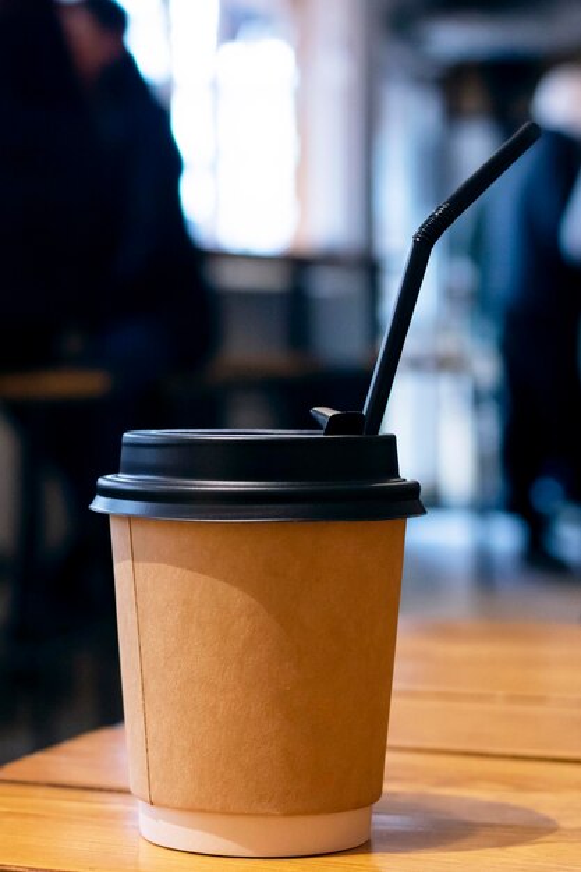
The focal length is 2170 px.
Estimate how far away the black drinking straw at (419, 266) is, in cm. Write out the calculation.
Endpoints: (529, 122), (363, 428)
Actual size: about 16.2 cm
Apparent size = sqrt((529 - 363)^2 + (428 - 122)^2) = 348 px
Distance = focal length * actual size / apparent size = 2170 * 16.2 / 348 = 101.0 cm
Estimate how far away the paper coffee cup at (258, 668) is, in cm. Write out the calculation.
Endpoints: (258, 431), (258, 856)
Actual size: about 19.3 cm
Apparent size = 856 - 431 = 425 px
Distance = focal length * actual size / apparent size = 2170 * 19.3 / 425 = 98.5 cm
